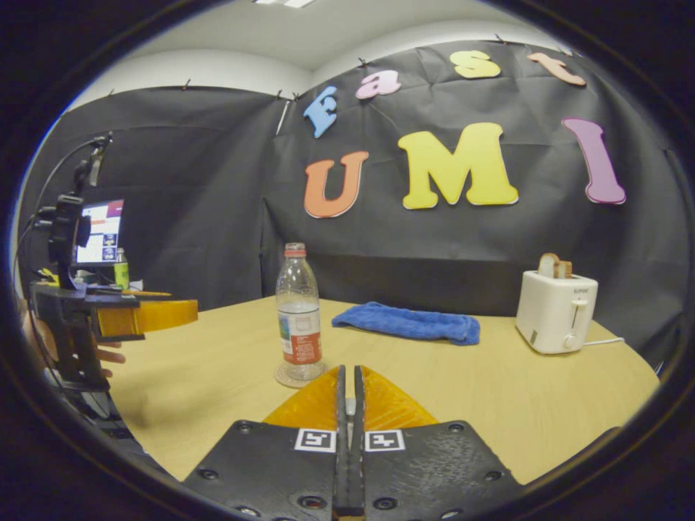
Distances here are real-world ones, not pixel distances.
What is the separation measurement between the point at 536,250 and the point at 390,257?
16.79 inches

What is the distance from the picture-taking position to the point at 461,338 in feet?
1.298

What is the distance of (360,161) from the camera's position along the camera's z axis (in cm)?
77.1

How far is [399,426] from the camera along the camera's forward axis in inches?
2.77

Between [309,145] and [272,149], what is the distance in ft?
0.954

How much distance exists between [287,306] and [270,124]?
1.311 metres

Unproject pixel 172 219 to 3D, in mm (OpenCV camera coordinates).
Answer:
(-854, -232, 868)

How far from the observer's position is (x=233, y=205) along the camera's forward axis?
3.266ft

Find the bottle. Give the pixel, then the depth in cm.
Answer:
(297,318), 27.6 cm

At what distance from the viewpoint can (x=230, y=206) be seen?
38.93 inches

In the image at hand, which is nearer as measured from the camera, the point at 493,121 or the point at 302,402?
the point at 302,402

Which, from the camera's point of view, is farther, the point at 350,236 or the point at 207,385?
the point at 350,236

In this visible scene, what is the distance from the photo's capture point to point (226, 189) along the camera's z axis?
0.978 metres

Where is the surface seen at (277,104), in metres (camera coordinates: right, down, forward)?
(-0.447, -1.116, 1.082)

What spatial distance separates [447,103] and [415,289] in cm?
72.2

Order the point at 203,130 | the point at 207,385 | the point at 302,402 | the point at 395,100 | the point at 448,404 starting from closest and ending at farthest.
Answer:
the point at 302,402 → the point at 448,404 → the point at 207,385 → the point at 395,100 → the point at 203,130

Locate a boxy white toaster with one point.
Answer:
(555,310)

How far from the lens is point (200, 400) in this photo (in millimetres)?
202

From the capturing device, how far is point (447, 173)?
0.580m
